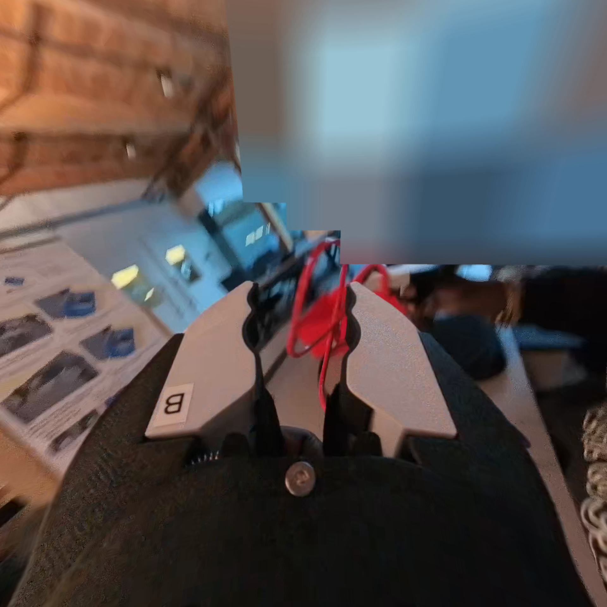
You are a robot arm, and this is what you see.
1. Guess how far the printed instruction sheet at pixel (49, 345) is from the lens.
Roughly 48.5 cm.
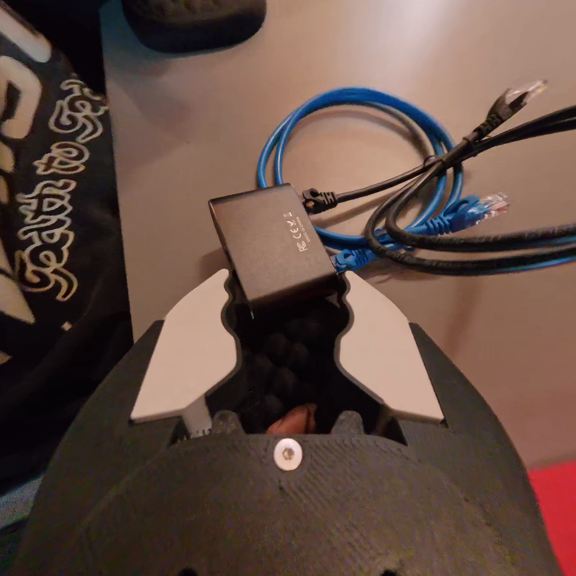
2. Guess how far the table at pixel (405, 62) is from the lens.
Roughly 20.9 cm.
